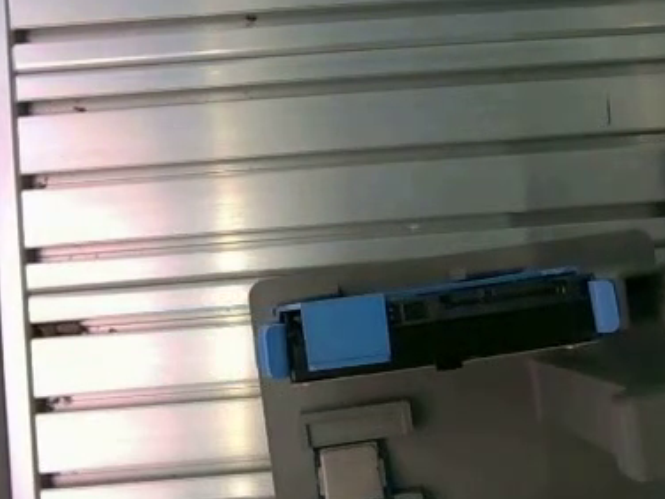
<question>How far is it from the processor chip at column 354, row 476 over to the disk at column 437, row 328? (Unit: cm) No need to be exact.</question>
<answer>16cm</answer>
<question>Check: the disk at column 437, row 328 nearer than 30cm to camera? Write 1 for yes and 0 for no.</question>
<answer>1</answer>
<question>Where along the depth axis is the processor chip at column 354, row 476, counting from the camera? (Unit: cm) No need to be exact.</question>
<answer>35cm</answer>
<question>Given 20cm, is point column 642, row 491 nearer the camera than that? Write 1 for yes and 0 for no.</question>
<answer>0</answer>
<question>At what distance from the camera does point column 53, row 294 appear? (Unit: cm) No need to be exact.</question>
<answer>38cm</answer>
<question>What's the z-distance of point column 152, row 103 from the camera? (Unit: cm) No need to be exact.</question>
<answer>39cm</answer>
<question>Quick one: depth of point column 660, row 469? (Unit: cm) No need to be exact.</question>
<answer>23cm</answer>
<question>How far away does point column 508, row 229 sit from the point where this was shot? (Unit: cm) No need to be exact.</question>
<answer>38cm</answer>
